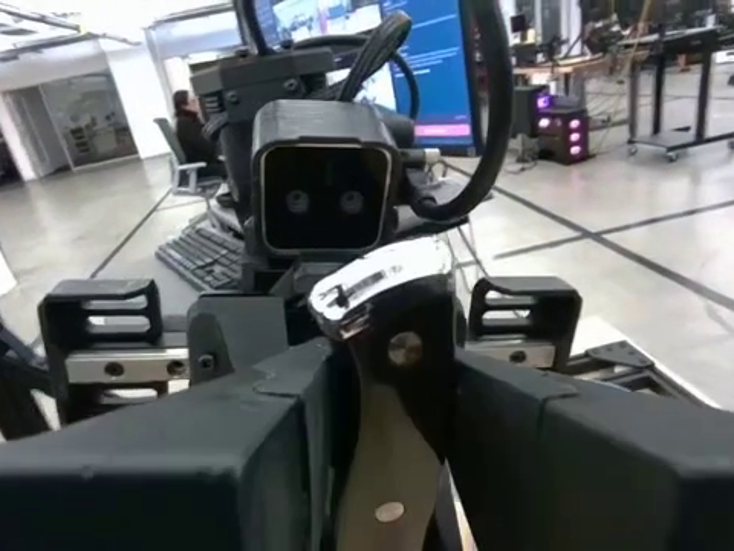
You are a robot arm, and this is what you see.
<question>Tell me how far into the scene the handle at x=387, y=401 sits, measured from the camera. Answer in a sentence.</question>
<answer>The distance between the lens and the handle at x=387, y=401 is 0.09 metres.</answer>
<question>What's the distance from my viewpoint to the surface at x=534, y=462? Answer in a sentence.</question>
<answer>In camera coordinates, the surface at x=534, y=462 has a depth of 0.06 metres.</answer>
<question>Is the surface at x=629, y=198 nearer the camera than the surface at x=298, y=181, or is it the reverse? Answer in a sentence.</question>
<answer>Of the surface at x=629, y=198 and the surface at x=298, y=181, the camera is closer to the surface at x=298, y=181.</answer>
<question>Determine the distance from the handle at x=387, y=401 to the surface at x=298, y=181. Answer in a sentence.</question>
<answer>The distance separating the handle at x=387, y=401 and the surface at x=298, y=181 is roughly 0.10 metres.</answer>
